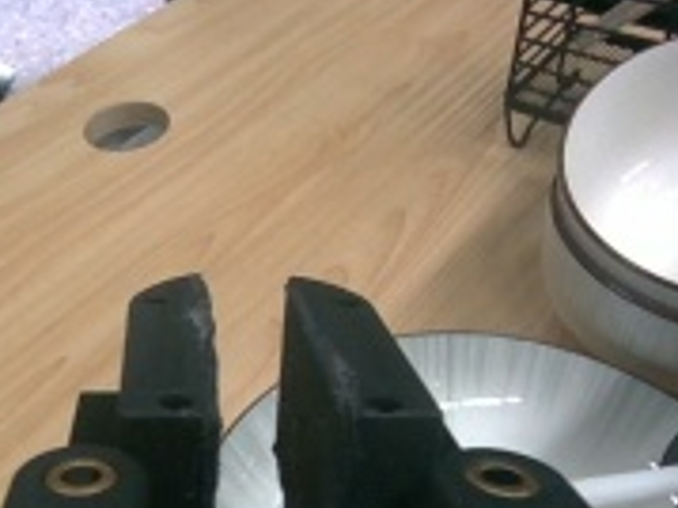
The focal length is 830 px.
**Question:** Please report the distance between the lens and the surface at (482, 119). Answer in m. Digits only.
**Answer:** 0.470

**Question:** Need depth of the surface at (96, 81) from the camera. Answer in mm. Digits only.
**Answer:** 503

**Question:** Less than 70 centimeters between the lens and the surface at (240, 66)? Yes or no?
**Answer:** yes

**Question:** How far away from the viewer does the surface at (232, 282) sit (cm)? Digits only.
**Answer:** 37.6

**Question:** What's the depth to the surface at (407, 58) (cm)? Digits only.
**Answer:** 51.7

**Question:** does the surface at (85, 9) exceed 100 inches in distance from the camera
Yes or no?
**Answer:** no

